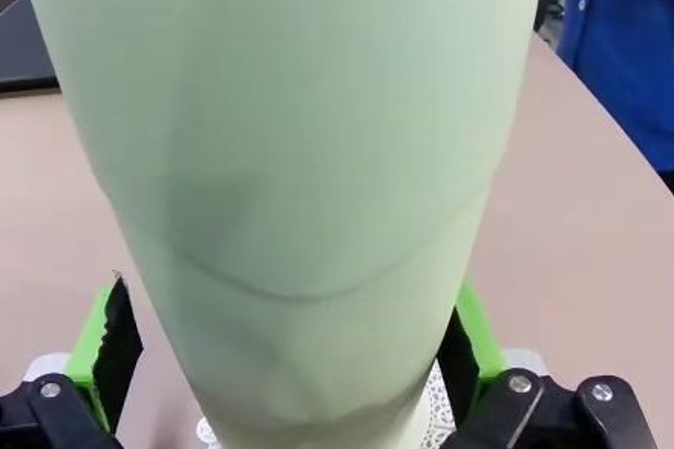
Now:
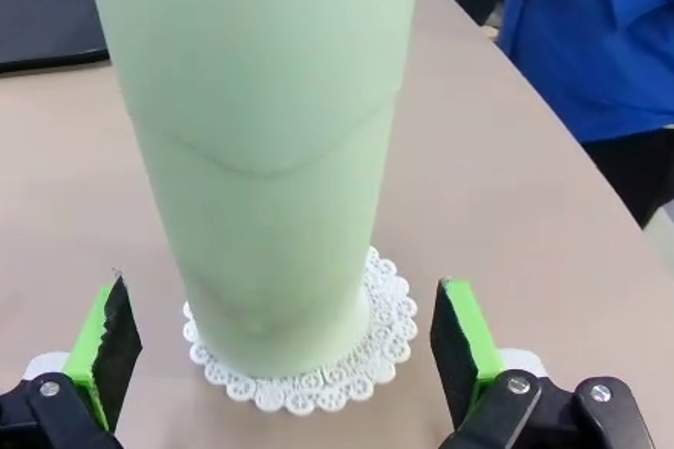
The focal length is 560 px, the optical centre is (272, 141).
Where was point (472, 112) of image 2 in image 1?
[541, 145]
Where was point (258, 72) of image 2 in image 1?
[277, 146]
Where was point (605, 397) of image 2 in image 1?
on the gripper
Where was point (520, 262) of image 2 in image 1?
[601, 334]
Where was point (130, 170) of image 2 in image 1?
hidden
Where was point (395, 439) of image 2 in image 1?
out of view
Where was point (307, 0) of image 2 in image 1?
[364, 21]
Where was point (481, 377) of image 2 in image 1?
on the gripper
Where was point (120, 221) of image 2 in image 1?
[130, 273]
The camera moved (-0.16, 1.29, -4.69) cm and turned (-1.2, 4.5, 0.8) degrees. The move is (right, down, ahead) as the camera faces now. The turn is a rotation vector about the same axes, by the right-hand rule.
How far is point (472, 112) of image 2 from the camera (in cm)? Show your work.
Same point in image 1: (541, 145)
Lens distortion: too large to triangulate
Estimated depth ~ 34.9 cm
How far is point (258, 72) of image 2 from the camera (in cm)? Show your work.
Same point in image 1: (277, 146)
Lens distortion: small
With the camera's turn undone = (277, 146) rotated by (1.2, -4.5, -0.8) degrees = (233, 135)
Shift in y = 135 - 72 = 63 px
Pixels from centre = 135 - 141 = -6 px
Depth = (focal length * move down - pixels from centre * move ahead) / shift = (560 * 1.29 - (-6) * (-4.69)) / 63 = (722.4 - 28.14) / 63 = 694.26 / 63 = 11.0 cm
